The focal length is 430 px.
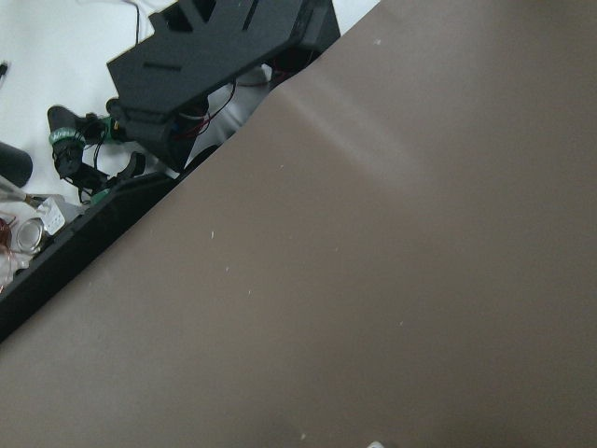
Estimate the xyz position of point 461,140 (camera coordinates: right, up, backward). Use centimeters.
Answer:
(15.3, 8.1, -40.9)

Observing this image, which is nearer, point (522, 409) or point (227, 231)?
point (522, 409)

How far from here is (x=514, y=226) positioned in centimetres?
38.0

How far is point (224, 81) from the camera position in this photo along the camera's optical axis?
46.8cm

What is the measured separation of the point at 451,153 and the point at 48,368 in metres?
0.493

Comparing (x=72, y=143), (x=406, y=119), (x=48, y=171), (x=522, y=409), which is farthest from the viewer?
(x=48, y=171)

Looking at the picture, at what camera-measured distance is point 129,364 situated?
463 millimetres

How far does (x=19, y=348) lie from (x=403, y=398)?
441 mm

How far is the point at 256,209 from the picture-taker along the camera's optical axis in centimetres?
45.8

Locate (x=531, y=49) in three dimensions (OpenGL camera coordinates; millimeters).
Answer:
(219, 167, -407)

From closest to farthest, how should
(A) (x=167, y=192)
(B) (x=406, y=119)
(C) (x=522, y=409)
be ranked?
(C) (x=522, y=409), (B) (x=406, y=119), (A) (x=167, y=192)

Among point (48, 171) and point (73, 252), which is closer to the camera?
point (73, 252)

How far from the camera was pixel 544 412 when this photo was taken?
345mm

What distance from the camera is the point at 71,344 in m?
0.490

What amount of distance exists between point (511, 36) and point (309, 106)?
0.206 m

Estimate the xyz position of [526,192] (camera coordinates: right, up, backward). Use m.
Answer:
(0.201, 0.030, -0.383)

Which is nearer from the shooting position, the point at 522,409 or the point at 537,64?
the point at 522,409

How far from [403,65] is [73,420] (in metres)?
0.514

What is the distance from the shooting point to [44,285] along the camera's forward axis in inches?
19.39

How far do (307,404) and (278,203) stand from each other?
19.7 centimetres

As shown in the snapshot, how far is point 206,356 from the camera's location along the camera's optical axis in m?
0.440

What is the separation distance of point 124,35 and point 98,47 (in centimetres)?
5.3

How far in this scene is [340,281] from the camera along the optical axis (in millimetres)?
415
